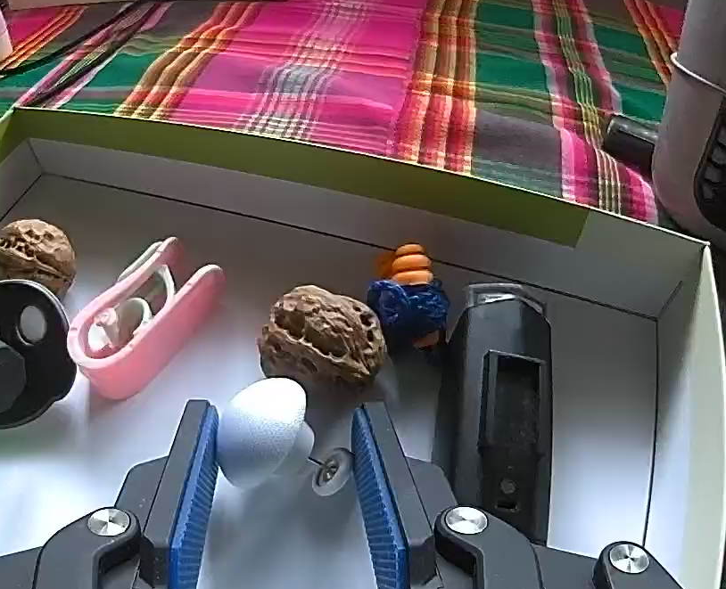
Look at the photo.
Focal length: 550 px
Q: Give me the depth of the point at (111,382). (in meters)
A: 0.130 meters
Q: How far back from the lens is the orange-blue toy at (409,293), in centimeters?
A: 13.5 centimeters
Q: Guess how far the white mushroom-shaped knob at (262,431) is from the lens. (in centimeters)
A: 10.8 centimeters
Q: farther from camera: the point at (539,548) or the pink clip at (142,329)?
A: the pink clip at (142,329)
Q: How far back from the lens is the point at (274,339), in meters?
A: 0.127 meters
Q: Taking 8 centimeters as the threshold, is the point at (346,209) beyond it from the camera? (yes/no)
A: yes
